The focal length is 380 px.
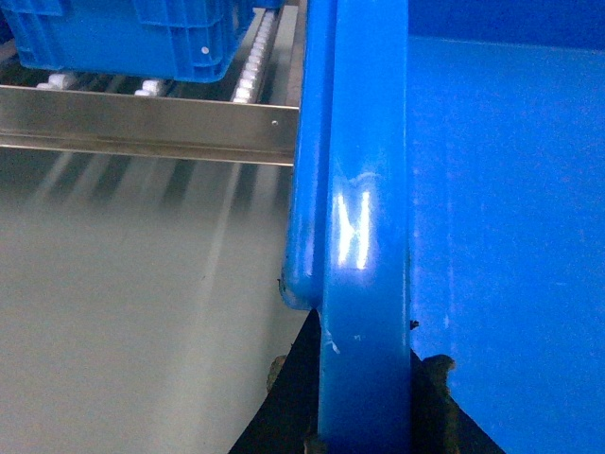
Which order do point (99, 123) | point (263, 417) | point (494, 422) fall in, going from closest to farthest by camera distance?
point (263, 417) < point (494, 422) < point (99, 123)

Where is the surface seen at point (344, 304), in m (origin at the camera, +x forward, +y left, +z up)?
(0.068, -0.006, -0.012)

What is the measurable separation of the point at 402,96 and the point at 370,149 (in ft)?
0.043

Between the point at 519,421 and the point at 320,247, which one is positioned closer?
the point at 320,247

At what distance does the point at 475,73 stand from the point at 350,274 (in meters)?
0.250

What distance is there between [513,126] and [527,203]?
0.184 feet

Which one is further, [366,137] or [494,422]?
[494,422]

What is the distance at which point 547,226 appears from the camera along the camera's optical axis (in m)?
0.236

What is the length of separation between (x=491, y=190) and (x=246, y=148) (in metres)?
0.438

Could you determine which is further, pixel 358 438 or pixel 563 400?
pixel 563 400

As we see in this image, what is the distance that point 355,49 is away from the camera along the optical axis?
7.7cm

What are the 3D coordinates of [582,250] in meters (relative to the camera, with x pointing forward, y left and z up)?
(0.233, -0.167, -0.009)

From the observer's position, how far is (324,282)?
69 millimetres

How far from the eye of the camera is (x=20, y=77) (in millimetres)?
596

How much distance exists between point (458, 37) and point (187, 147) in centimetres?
44.3

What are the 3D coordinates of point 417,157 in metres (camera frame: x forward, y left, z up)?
(0.239, -0.066, 0.049)

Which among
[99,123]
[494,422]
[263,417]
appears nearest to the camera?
[263,417]

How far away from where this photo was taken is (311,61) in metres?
0.079

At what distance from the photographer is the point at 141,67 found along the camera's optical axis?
0.589m

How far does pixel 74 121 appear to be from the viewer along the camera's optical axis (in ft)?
1.827

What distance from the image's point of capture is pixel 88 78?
25.24 inches

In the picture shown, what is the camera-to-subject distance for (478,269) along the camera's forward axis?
225 millimetres

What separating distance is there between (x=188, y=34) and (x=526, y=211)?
1.712 ft
